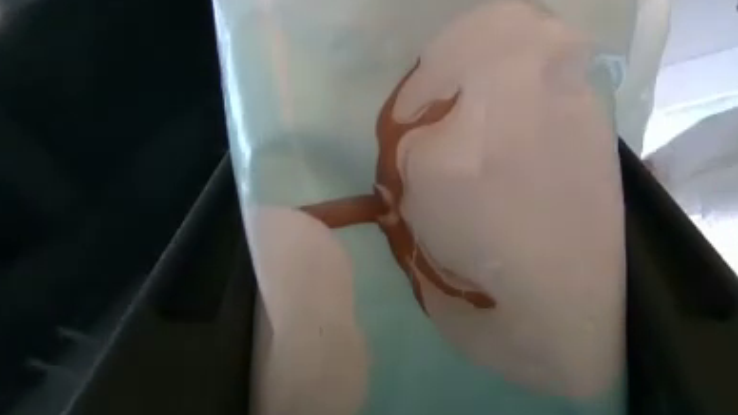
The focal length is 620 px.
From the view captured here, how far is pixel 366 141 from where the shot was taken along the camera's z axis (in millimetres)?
83

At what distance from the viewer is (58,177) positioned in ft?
8.773

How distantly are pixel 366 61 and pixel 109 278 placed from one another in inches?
119.95

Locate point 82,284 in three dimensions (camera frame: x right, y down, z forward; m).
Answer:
(-1.247, 0.336, 2.775)

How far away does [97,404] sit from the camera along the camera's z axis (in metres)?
0.071

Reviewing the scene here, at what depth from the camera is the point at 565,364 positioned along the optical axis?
8.1 cm

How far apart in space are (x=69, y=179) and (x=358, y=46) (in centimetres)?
293.2

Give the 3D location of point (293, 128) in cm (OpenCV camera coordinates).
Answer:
(-1.0, -1.1, 8.4)

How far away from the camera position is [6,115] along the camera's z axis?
2477 millimetres

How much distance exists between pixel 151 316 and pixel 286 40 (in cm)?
4.0

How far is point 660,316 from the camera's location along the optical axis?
0.261 ft

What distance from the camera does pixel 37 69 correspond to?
8.406ft

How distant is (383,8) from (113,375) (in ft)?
0.186

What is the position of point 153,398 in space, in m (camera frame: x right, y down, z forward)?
(-0.024, 0.021, 0.072)

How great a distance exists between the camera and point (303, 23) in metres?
0.083

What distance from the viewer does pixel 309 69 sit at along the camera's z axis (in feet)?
0.274

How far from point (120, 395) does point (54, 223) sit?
114.50 inches
